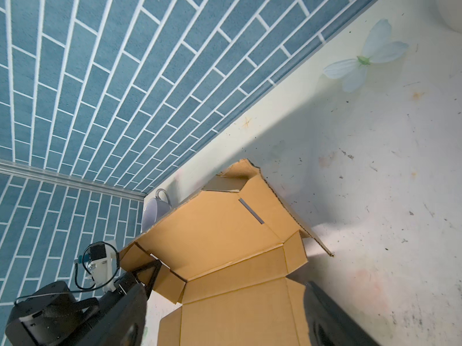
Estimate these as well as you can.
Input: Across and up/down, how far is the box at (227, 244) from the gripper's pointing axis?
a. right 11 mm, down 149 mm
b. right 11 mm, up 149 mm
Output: a. right 11 mm, down 149 mm
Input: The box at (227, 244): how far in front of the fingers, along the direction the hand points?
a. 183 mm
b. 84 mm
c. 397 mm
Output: a. 183 mm
